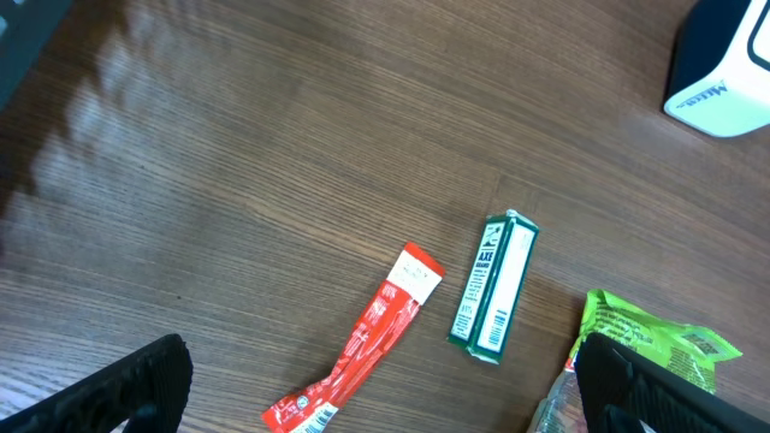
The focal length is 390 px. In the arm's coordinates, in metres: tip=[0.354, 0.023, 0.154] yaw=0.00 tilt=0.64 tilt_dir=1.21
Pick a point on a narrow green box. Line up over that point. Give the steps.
Narrow green box: at (479, 330)
Where the gripper would land: (317, 302)
Gap right in the picture ≈ 0.101 m
Gap up in the picture ≈ -0.016 m
Picture right, in the arm's axes = (cos(yaw), sin(yaw)) = (cos(0.00), sin(0.00)) = (1.000, 0.000)
Picture up, in the arm's axes = (-sin(yaw), cos(yaw)) = (0.000, 1.000)
Move = gap right × picture right + gap up × picture up = 0.101 × (1.000, 0.000) + (-0.016) × (0.000, 1.000) = (0.101, -0.016) m
Target = tip + move = (0.354, 0.023) + (0.101, -0.016) = (0.455, 0.007) m
Length of the move = √(0.101² + (-0.016)²) = 0.102 m
Already lined up (within 0.02 m)? 0.102 ≥ 0.02, so no
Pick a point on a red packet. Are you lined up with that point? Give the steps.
Red packet: at (303, 410)
Where the gripper would land: (317, 302)
Gap right in the picture ≈ -0.007 m
Gap up in the picture ≈ -0.064 m
Picture right, in the arm's axes = (cos(yaw), sin(yaw)) = (cos(0.00), sin(0.00)) = (1.000, 0.000)
Picture up, in the arm's axes = (-sin(yaw), cos(yaw)) = (0.000, 1.000)
Move = gap right × picture right + gap up × picture up = -0.007 × (1.000, 0.000) + (-0.064) × (0.000, 1.000) = (-0.007, -0.064) m
Target = tip + move = (0.354, 0.023) + (-0.007, -0.064) = (0.347, -0.041) m
Length of the move = √((-0.007)² + (-0.064)²) = 0.064 m
Lined up (within 0.02 m)? 0.064 ≥ 0.02, so no
